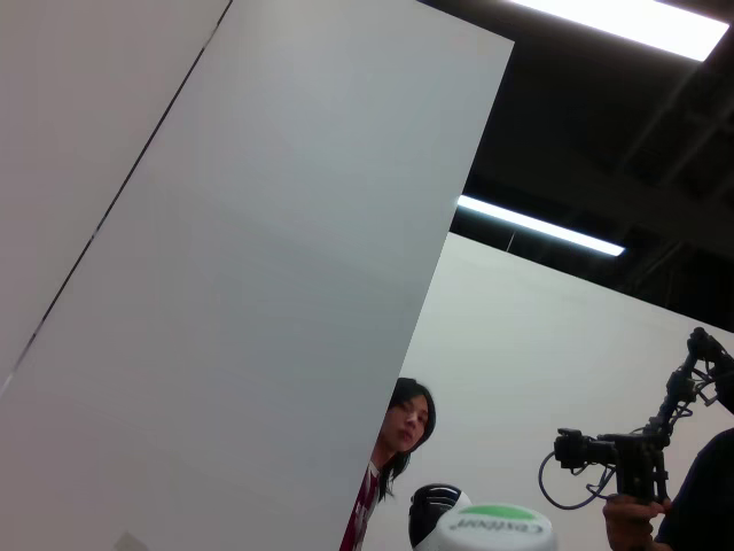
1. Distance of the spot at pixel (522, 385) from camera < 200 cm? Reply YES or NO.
NO
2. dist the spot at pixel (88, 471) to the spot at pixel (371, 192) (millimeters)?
463 mm
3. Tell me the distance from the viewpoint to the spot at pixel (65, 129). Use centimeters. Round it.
70 cm
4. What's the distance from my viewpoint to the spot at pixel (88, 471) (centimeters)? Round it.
73 cm
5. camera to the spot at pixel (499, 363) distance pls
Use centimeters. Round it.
271 cm
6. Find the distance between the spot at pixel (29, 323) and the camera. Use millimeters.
759 mm
